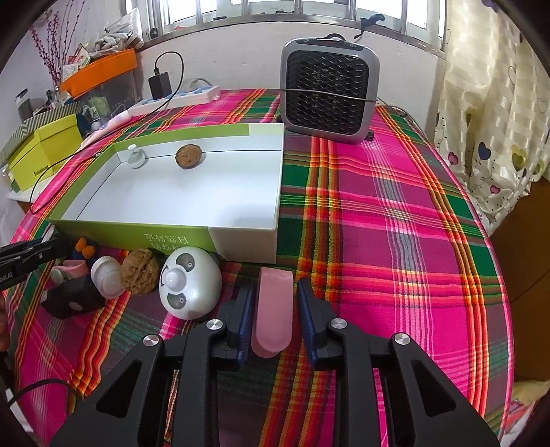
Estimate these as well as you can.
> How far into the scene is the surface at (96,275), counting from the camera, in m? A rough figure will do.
about 0.11 m
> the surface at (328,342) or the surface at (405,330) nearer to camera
the surface at (328,342)
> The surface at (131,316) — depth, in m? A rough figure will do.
about 0.11 m
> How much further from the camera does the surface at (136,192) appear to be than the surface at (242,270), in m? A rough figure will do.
about 0.06 m
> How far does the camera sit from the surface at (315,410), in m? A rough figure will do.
about 0.08 m
